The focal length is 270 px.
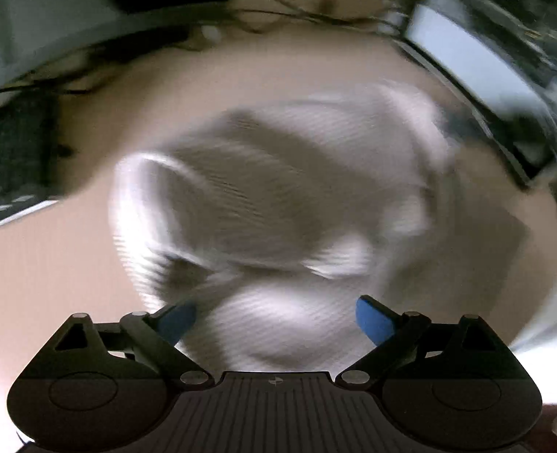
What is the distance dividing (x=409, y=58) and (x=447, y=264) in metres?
0.407

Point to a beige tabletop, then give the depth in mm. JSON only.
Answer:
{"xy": [54, 275], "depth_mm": 144}

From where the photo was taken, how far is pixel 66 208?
0.170 metres

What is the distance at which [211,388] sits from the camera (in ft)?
0.183

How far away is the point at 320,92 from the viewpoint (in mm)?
278

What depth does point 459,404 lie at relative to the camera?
0.042 m

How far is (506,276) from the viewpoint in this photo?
0.197 metres

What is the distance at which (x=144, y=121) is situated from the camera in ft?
0.734

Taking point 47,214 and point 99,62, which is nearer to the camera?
point 47,214

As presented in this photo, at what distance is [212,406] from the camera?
0.049m

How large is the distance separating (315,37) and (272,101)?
0.213 meters

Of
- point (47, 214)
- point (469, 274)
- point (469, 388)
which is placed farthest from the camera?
point (469, 274)

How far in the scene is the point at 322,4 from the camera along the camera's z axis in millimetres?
351

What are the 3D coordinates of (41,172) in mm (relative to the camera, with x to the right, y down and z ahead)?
(-185, -43, 151)

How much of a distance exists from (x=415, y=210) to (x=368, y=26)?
1.404 ft

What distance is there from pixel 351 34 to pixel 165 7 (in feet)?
1.201

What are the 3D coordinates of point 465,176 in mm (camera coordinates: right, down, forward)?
(210, -56, 252)

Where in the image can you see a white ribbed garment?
(273, 209)

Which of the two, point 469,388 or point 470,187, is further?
point 470,187
